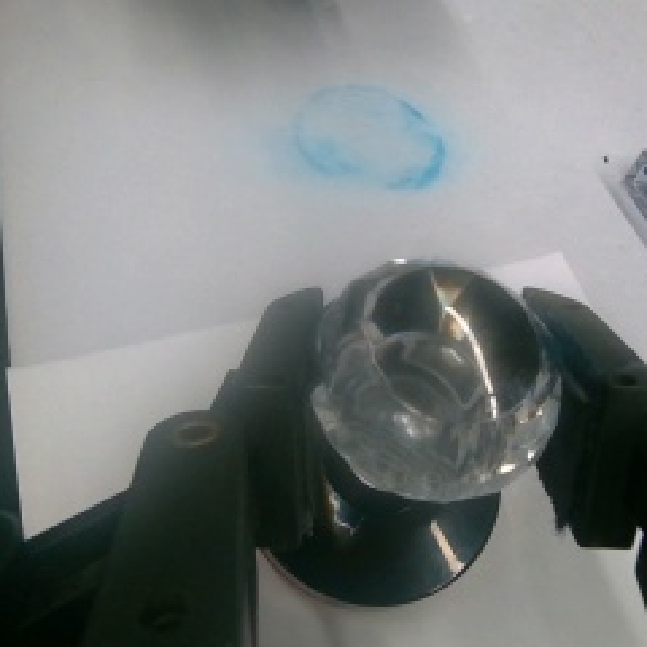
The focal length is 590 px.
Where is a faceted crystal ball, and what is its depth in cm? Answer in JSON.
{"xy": [435, 397], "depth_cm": 8.1}
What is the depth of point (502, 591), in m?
0.125
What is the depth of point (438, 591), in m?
0.100
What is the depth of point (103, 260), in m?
0.148
